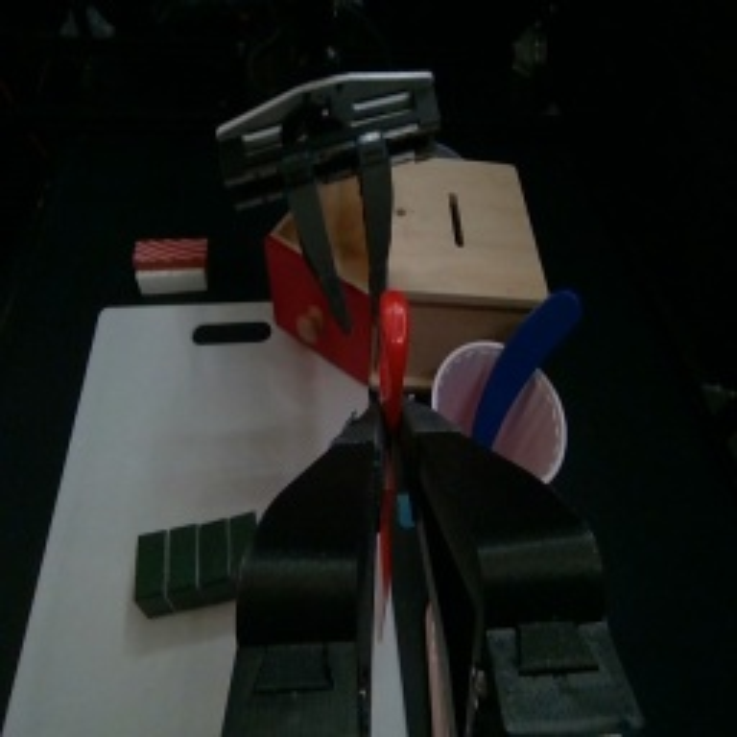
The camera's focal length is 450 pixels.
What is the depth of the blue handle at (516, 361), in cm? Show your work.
Physical span ≈ 2.6 cm
Edges: (503, 352), (534, 373)
Span in pixels = √((534 - 503)² + (373 - 352)²) = 37 px
Depth = focal length · physical span / span in pixels = 450 · 2.6 / 37 = 31.6 cm
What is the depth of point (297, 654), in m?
0.07
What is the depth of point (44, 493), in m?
0.37
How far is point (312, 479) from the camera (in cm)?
9.4
